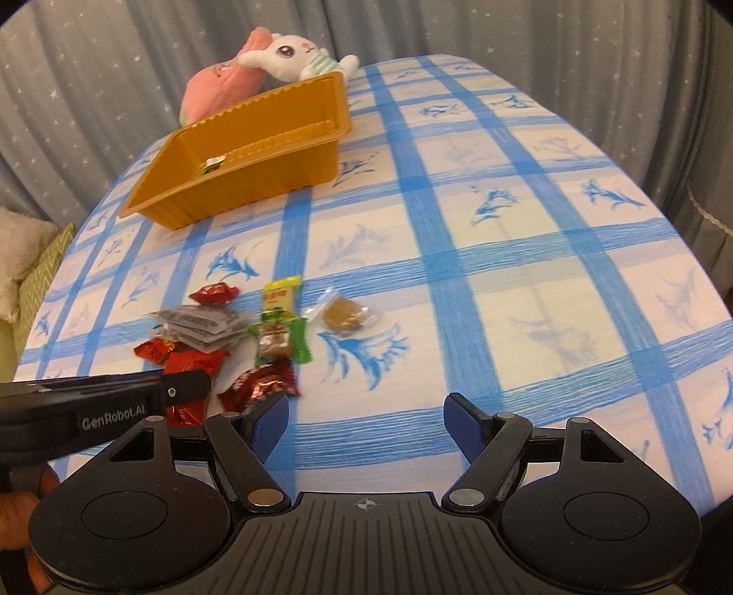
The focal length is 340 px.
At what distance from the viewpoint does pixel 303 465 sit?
173 mm

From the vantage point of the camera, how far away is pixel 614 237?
0.701 feet

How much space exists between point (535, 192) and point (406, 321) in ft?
0.57

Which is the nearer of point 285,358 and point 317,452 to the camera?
point 317,452

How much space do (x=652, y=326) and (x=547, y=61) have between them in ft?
2.94

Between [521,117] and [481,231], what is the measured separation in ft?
0.78

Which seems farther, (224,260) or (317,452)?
(224,260)

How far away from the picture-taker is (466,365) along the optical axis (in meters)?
0.19

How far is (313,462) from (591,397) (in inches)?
6.23

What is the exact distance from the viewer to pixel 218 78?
457mm

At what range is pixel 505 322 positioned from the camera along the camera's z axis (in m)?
0.20

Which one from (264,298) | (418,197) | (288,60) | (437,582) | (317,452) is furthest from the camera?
(288,60)

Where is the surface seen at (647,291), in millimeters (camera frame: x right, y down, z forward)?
(198, -18, 181)

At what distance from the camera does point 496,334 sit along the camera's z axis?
0.20 m

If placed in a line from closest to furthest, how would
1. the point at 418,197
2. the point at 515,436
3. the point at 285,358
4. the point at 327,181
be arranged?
the point at 515,436
the point at 285,358
the point at 418,197
the point at 327,181

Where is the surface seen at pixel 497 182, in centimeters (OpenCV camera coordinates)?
(11.8, -12.1, 27.7)

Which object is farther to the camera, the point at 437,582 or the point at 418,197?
the point at 418,197

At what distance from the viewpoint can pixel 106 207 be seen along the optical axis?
19.07 inches

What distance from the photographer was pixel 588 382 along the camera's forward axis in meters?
0.16

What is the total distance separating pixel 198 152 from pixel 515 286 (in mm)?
468

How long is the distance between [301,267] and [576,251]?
211 millimetres

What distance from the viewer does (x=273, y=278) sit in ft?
0.87

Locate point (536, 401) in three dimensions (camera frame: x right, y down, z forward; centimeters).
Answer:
(9.2, 4.6, 16.5)
